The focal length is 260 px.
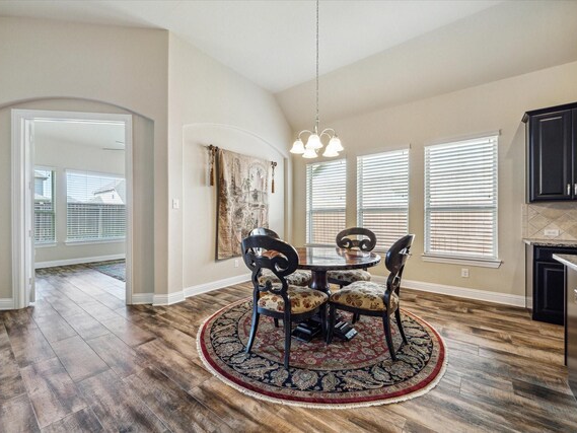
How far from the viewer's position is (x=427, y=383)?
1819mm

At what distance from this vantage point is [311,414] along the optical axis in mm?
1528

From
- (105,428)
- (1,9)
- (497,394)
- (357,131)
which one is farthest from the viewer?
(357,131)

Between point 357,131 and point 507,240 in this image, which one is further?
point 357,131

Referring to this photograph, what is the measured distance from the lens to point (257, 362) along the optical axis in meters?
2.03

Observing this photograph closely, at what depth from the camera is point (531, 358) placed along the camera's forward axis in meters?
2.17

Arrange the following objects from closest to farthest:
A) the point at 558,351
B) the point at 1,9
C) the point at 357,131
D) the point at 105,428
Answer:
the point at 105,428 < the point at 558,351 < the point at 1,9 < the point at 357,131

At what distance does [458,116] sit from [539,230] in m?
1.78

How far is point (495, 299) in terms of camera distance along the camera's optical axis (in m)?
3.56

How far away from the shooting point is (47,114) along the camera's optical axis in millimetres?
3041

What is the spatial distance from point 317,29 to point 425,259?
3478 mm

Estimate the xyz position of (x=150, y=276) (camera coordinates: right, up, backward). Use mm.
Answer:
(-1807, -781, -3359)

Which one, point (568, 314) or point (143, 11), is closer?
point (568, 314)

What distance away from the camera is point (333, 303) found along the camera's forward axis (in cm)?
226

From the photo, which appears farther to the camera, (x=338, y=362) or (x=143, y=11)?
(x=143, y=11)

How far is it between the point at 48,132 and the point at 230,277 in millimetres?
5076

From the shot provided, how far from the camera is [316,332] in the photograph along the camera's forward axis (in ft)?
8.10

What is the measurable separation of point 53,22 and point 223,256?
3.57 meters

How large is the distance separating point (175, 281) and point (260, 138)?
110 inches

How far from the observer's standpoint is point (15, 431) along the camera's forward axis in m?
1.33

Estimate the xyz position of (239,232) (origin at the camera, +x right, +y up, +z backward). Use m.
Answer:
(-0.82, -0.27, -4.33)

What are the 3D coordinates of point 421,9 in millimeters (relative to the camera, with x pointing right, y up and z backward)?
(1431, 2240, -2911)

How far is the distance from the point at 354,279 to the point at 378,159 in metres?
2.46
